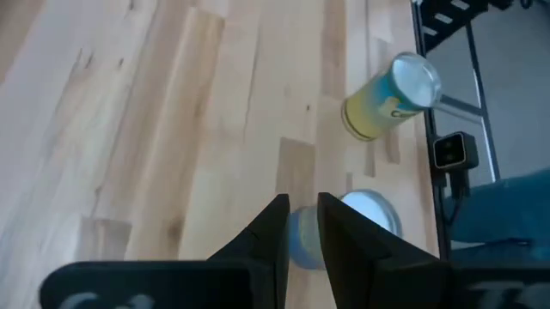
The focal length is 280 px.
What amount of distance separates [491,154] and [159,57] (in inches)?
79.52

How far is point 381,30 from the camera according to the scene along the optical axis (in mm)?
460

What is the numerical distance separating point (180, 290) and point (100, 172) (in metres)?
0.27

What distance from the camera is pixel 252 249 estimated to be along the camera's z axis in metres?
0.06

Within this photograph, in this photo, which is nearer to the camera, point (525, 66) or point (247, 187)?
point (247, 187)

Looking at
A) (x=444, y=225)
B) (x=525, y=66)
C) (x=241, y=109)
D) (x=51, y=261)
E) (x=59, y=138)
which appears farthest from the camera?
(x=525, y=66)

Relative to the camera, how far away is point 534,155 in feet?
6.06

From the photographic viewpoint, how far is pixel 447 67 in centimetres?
179.2

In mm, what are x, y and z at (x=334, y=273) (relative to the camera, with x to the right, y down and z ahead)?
(17, 35, 84)

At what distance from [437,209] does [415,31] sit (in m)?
0.32

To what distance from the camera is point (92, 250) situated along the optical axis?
0.781 ft

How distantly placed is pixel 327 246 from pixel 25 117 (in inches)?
11.65

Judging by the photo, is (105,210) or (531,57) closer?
(105,210)

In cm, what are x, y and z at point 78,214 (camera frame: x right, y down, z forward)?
(-17.4, 5.0, 24.2)

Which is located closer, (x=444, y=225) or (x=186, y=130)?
(x=186, y=130)

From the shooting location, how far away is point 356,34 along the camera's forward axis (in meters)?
0.43

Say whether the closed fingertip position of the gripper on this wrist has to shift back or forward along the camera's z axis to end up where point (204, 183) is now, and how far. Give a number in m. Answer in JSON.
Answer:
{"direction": "forward", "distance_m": 0.177}

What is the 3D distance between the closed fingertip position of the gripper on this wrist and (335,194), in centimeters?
23.6

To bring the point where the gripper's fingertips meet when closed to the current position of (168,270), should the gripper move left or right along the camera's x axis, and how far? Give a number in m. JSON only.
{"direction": "left", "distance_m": 0.024}

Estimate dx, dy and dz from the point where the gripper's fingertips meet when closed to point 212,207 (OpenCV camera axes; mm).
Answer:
(-76, 32, 174)

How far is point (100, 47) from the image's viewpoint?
288mm

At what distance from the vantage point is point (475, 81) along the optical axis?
6.094 ft

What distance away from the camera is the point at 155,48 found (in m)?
0.31

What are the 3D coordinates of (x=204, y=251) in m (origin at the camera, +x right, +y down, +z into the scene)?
(-0.071, 0.091, 0.269)

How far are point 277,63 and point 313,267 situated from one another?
0.25 meters

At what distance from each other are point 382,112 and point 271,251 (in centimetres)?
29.1

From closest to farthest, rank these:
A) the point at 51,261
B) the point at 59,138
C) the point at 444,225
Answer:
the point at 51,261, the point at 59,138, the point at 444,225
